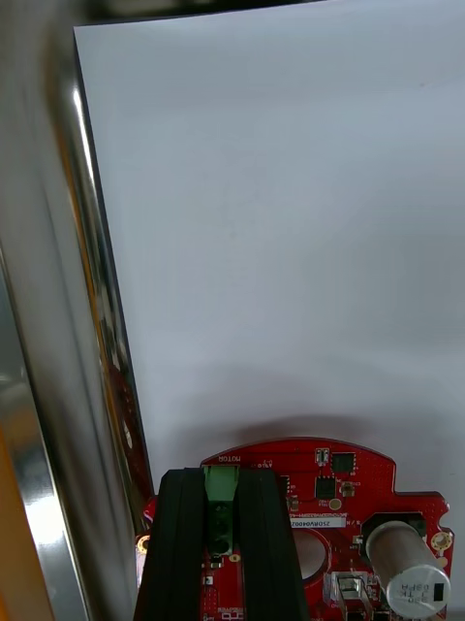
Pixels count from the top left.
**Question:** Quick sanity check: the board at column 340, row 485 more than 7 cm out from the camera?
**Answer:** yes

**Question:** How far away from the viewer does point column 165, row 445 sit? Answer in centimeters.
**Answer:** 12.7 cm

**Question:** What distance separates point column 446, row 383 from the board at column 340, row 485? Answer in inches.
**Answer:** 1.8 in

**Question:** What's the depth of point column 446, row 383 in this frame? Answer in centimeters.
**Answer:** 11.8 cm

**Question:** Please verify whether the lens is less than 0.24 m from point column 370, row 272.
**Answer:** yes

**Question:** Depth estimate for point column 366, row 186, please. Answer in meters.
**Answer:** 0.105 m

